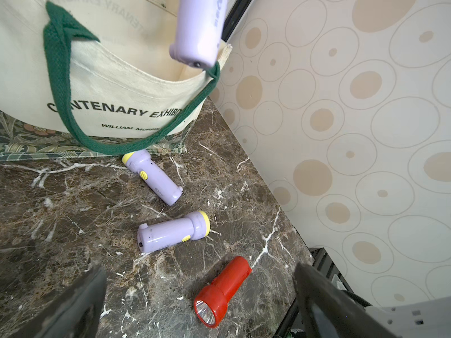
Q: If the green handle at pixel (x=64, y=28) is the target, which direction of camera turn would correct the aim, left or right?
A. right B. left
A: B
Q: Suppose a radar at the camera lens pinged once. Would the echo off the red flashlight at pixel (x=214, y=297) arrive before the echo off the lilac flashlight at pixel (x=193, y=49)?
A. yes B. no
A: B
Q: If a robot cleared objects in order of distance from the camera, farthest first, would the lilac torch at pixel (x=161, y=235) be cleared before the lilac flashlight at pixel (x=193, y=49)?
A. no B. yes
A: B
Q: Which wording, closer to or farther from, turns 'the green handle at pixel (x=64, y=28) is ___ the lens than the lilac torch at pixel (x=161, y=235)' into a correct statement?
A. closer to B. farther from
A: A
Q: Would the green handle at pixel (x=64, y=28) need a longer hook than the red flashlight at pixel (x=214, y=297) to pull it in to the camera?
A. yes B. no
A: B
Q: Which way should a wrist camera swing, left or right, to re-center its view from the lilac flashlight at pixel (x=193, y=49) to the green handle at pixel (x=64, y=28)?
A. left B. right
A: A
